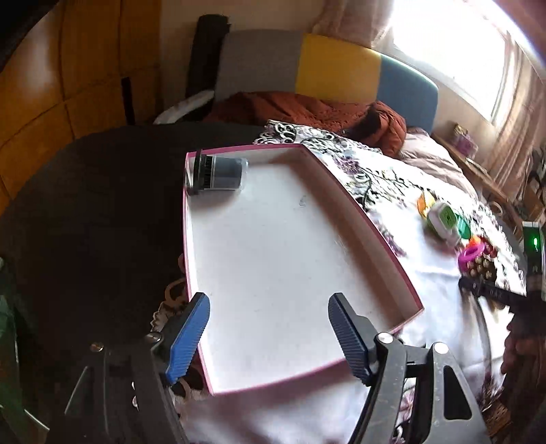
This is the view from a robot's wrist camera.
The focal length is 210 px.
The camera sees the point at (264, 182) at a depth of 0.283 metres.
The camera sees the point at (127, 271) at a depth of 0.178 metres.
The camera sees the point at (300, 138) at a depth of 0.389 metres.
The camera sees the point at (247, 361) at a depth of 0.139 metres.
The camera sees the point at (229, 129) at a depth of 0.418 metres.
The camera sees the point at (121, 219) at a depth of 0.223 metres.
